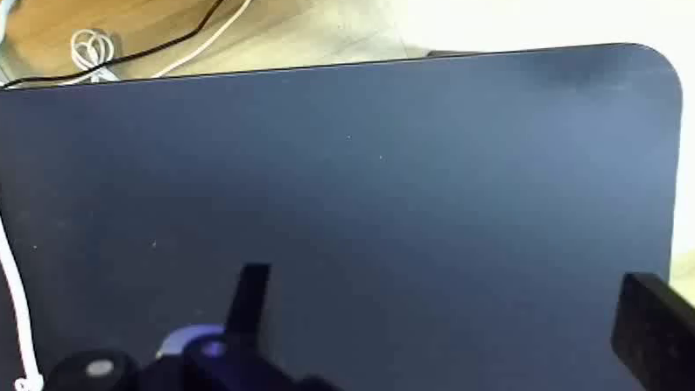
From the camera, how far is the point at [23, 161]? 51.0 centimeters.
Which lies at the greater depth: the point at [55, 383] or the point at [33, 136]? That's the point at [33, 136].
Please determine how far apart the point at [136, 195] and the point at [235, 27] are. Approximately 75.4 centimeters.
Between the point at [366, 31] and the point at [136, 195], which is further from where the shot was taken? The point at [366, 31], it's more distant.
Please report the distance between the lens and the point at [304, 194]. Roughly 54.2 centimeters from the viewpoint.
